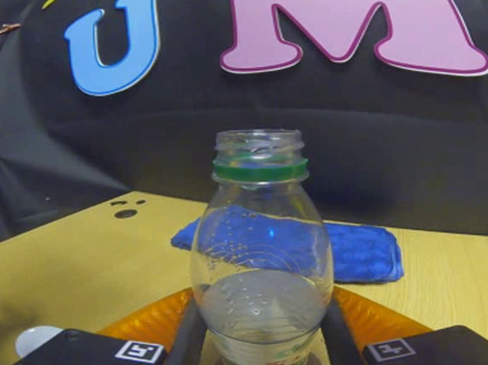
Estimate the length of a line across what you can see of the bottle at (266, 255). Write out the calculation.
Real size ≈ 6.1 cm
Endpoints: (192, 255), (331, 255)
Size in pixels = 331 - 192 = 139 px
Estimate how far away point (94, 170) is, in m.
0.596
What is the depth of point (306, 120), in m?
0.395
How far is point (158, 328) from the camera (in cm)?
9.5
